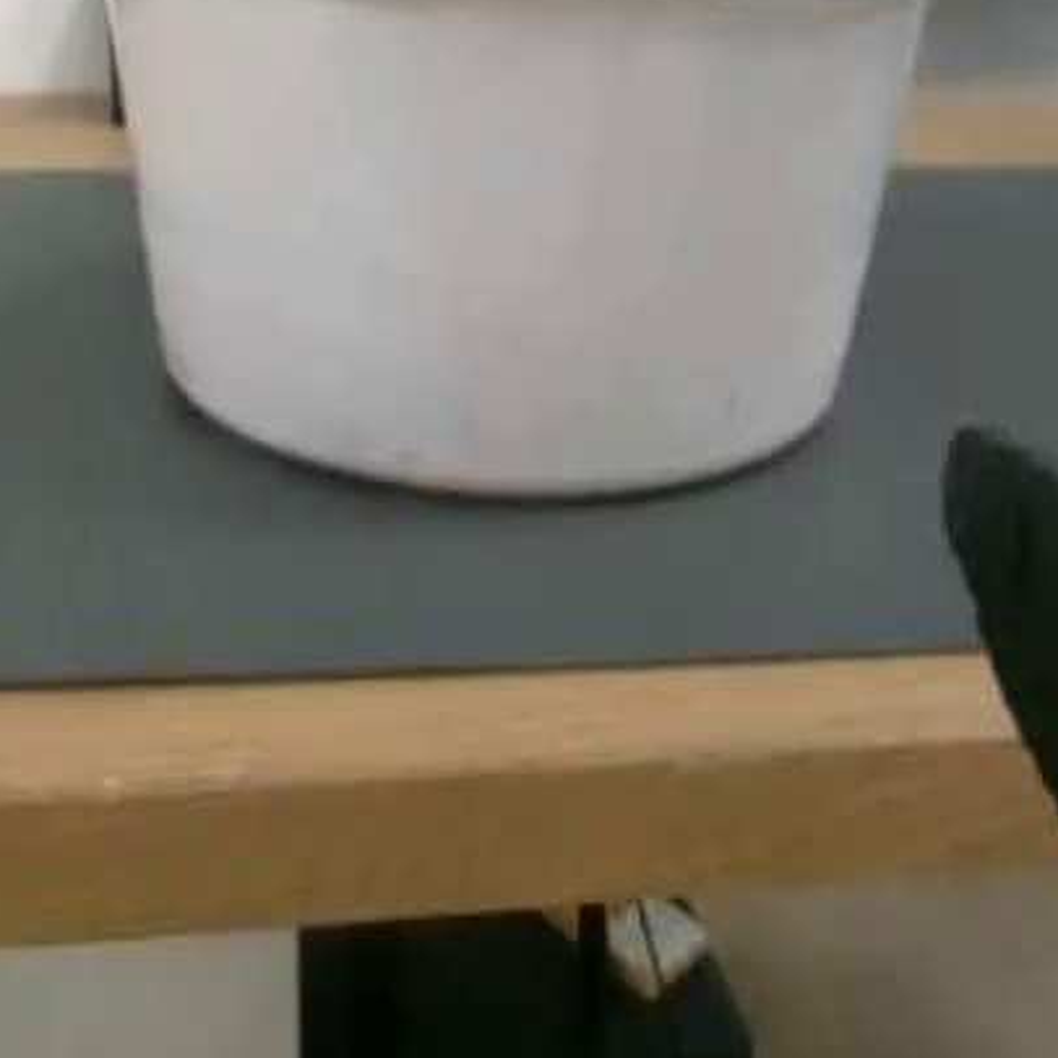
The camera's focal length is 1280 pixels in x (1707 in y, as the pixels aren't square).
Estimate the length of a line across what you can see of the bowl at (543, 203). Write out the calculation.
True size ≈ 18.6 cm
Edges: (136, 199), (881, 208)
Apparent size = √((881 - 136)² + (208 - 199)²) = 745 px
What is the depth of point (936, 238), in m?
0.524
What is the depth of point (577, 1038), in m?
1.253
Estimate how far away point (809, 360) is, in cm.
32.1
